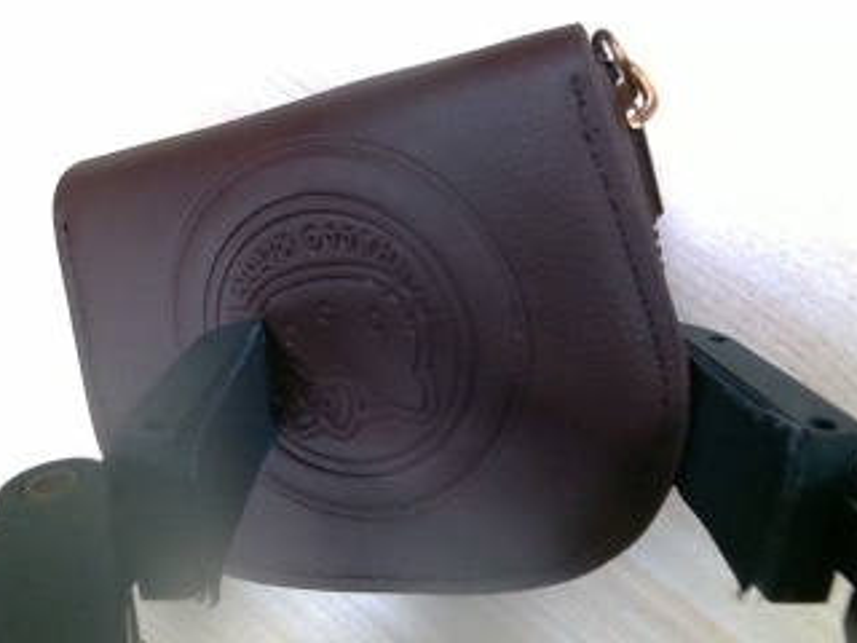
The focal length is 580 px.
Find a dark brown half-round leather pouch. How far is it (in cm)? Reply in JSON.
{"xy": [411, 215], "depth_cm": 8.6}
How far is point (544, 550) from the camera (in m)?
0.097
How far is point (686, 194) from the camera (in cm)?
10.5
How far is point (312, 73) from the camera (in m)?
0.114
